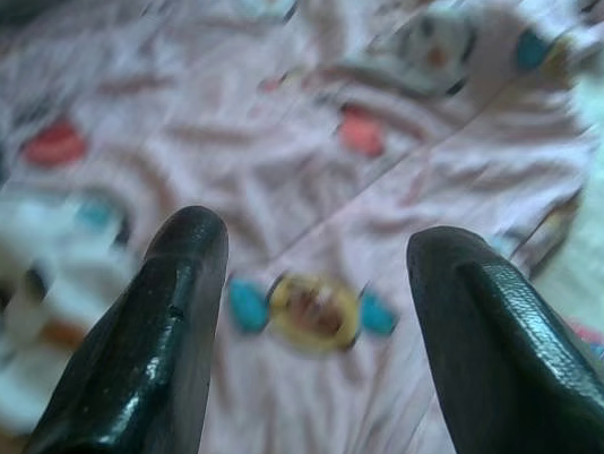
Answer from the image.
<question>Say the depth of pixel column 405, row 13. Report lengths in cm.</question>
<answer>76.8 cm.</answer>
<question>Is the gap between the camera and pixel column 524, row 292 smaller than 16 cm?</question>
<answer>Yes.</answer>
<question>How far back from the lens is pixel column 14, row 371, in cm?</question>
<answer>28.7 cm.</answer>
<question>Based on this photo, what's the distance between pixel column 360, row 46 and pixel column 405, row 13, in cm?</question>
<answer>20.3 cm.</answer>
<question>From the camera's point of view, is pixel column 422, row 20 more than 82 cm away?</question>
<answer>No.</answer>
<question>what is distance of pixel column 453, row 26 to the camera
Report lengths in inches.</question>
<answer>22.2 in.</answer>
